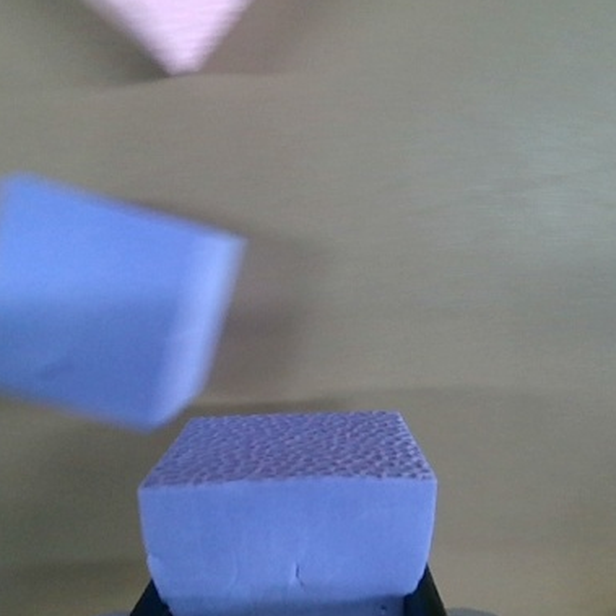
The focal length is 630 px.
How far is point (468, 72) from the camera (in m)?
0.226
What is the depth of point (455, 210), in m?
0.233
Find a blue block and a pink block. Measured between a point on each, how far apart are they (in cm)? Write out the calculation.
Blue block: pixel (96, 304), depth ≈ 17.8 cm
Pink block: pixel (176, 2), depth ≈ 18.3 cm
Gap in the image plane ≈ 9.2 cm
Depth gap = 18.3 - 17.8 = 0.5 cm
Distance = √(gap in the image plane² + depth gap²) = √(9.2² + 0.5²) = 9.2 cm
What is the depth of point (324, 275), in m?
0.235
